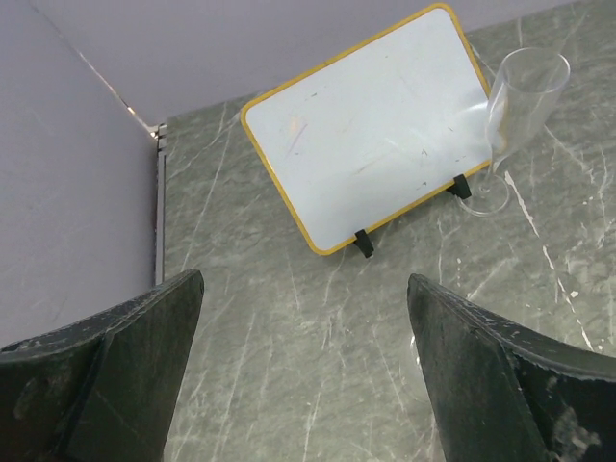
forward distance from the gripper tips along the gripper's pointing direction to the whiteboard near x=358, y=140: 31.2 cm
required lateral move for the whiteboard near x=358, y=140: right
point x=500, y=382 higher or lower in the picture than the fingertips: lower
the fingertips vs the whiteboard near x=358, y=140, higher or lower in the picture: lower
